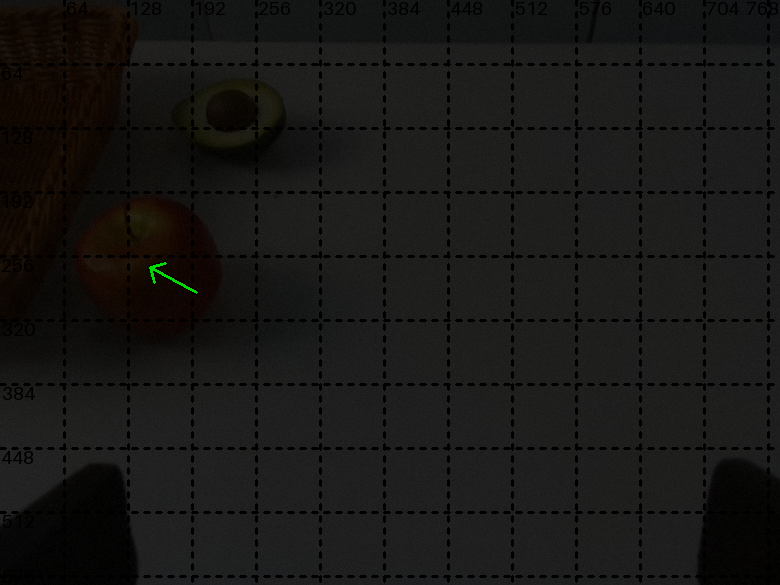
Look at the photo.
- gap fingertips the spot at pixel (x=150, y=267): 32.7 centimetres
